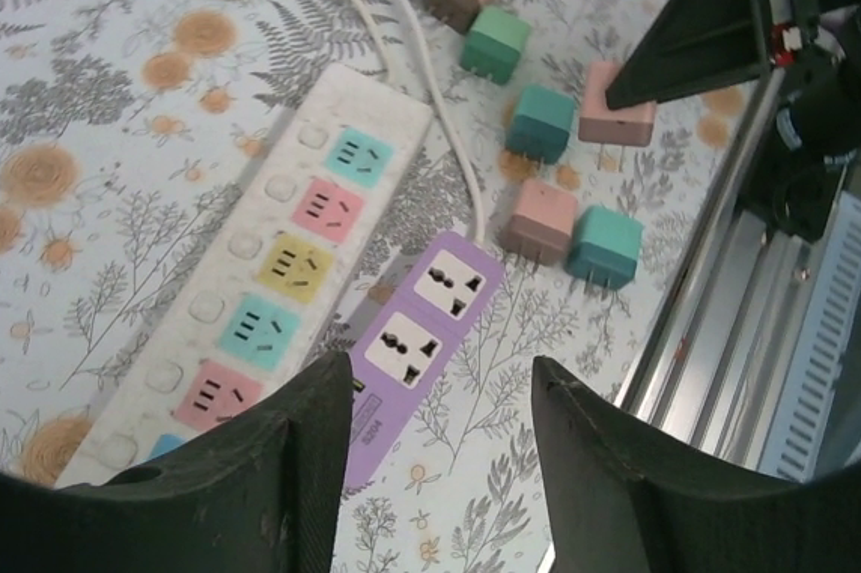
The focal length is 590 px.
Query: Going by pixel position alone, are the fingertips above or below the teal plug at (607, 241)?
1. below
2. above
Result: 1. below
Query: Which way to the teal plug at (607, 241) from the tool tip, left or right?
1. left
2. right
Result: 2. right
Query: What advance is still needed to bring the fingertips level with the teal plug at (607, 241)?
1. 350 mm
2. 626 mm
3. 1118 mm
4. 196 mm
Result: 4. 196 mm
